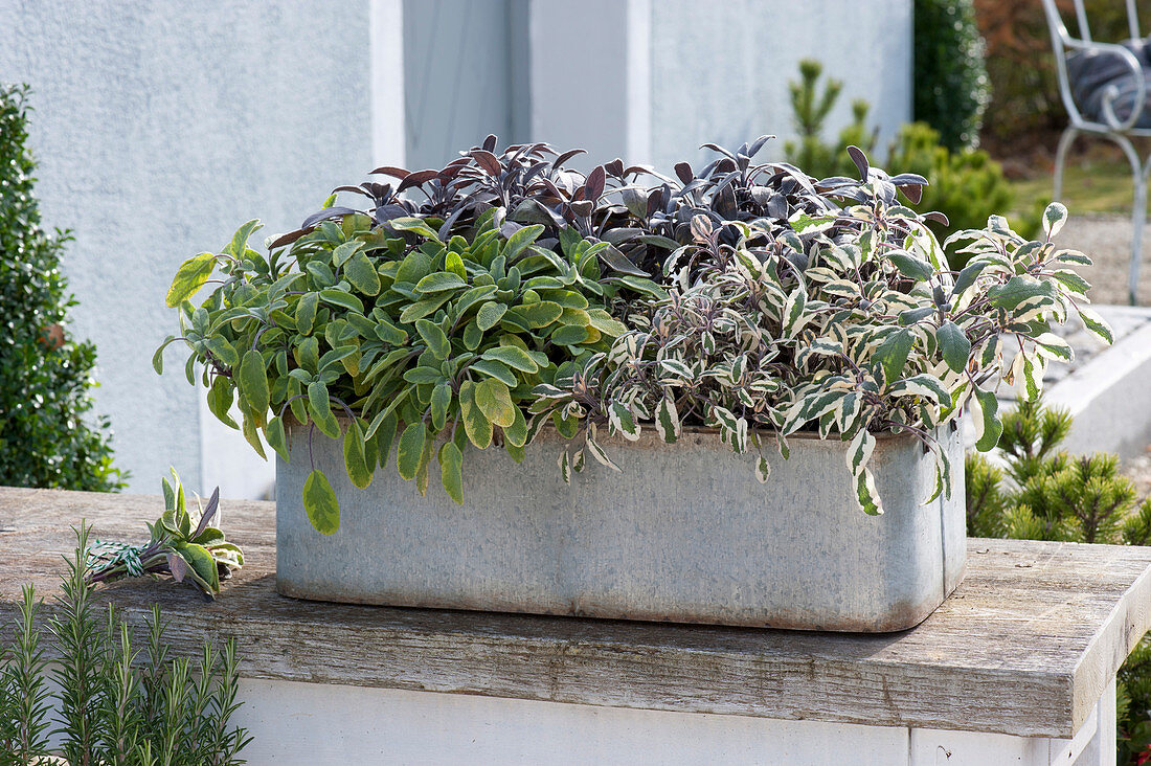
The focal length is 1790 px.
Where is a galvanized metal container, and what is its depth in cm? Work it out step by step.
Position in the image: (640, 534)
Edge pixels: (276, 534), (963, 538)
Size in the image = √((963 − 276)² + (538 − 534)²) = 687 px
Actual size ≈ 54.2 cm
Distance = focal length × actual size / size in the image = 1790 × 54.2 / 687 = 141.2 cm
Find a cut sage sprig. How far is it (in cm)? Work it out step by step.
Position in the image: (173, 547)
Edge pixels: (88, 563), (239, 546)
Size in the image = √((239 − 88)² + (563 − 546)²) = 152 px
Actual size ≈ 13.3 cm
Distance = focal length × actual size / size in the image = 1790 × 13.3 / 152 = 156.6 cm
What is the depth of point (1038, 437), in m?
2.313
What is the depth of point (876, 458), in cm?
135.3
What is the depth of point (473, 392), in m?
1.392
